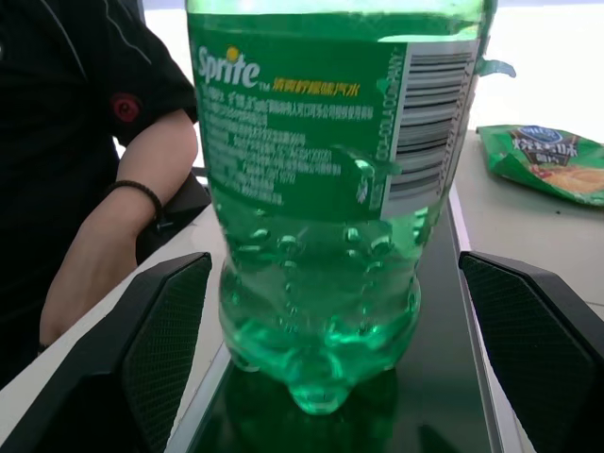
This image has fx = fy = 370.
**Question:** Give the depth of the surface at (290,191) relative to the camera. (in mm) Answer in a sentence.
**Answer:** That's 74 mm.

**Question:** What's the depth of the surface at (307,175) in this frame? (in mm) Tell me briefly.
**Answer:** Approximately 71 mm.

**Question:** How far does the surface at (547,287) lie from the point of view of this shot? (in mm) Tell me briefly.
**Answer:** About 70 mm.

